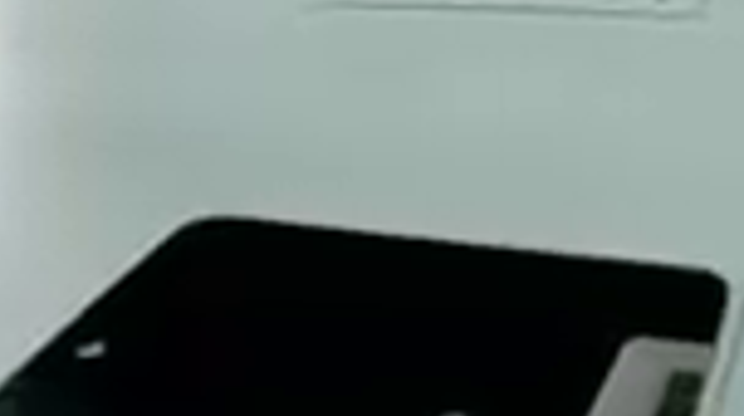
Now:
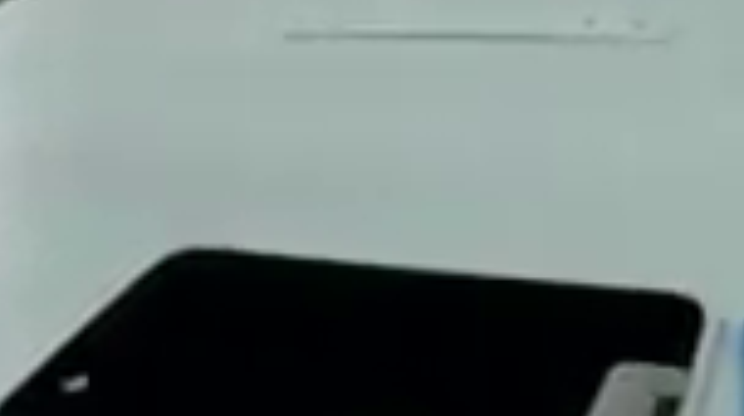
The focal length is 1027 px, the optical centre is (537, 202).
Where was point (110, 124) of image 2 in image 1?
[129, 92]
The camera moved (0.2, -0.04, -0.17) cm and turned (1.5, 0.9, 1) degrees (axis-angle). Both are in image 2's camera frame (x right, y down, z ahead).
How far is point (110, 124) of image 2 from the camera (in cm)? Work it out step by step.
Match in image 1: (129, 92)
Lens distortion: too large to triangulate
Estimated depth ~ 60.1 cm
